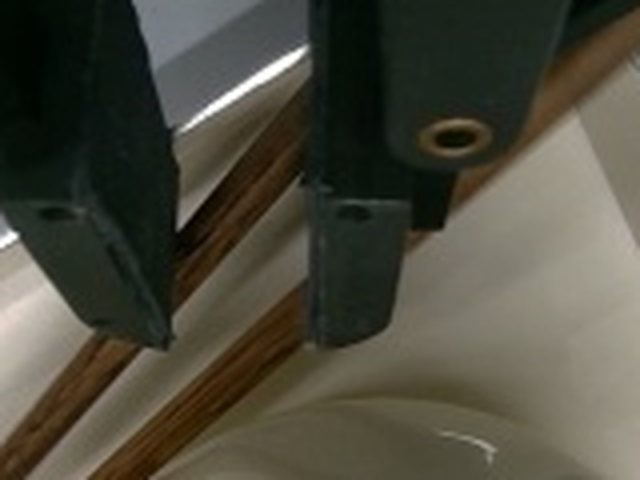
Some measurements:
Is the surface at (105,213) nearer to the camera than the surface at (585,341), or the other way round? The surface at (105,213)
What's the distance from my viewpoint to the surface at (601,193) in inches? Around 5.3 inches
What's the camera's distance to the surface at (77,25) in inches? Around 3.0 inches
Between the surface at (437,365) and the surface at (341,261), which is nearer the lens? The surface at (341,261)
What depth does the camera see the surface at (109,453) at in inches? Around 5.9 inches
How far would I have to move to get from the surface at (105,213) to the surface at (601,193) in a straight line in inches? Around 3.3 inches
